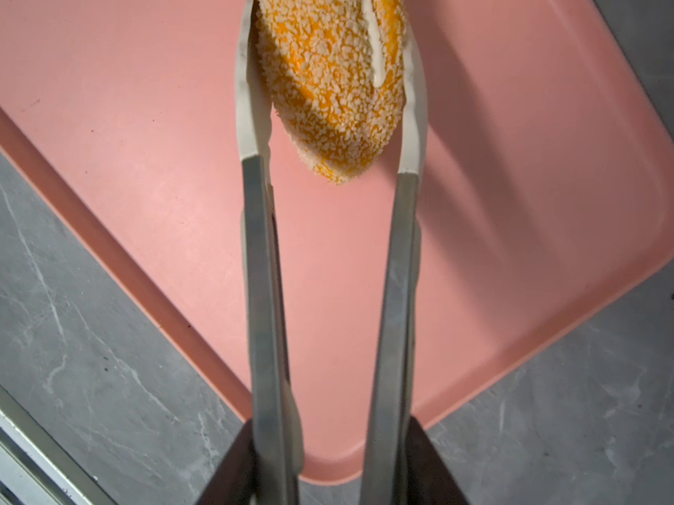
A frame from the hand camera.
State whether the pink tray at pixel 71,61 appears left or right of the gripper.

left

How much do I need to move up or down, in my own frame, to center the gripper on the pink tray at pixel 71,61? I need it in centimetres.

up: 7.7 cm

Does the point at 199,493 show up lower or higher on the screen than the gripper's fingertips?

lower

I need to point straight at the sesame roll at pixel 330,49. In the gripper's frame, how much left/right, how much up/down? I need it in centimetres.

right: 0.2 cm / up: 8.4 cm

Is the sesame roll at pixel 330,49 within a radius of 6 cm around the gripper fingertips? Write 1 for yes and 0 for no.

0

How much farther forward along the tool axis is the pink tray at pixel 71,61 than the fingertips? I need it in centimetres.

roughly 14.8 cm

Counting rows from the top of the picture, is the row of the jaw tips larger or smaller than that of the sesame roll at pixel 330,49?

larger

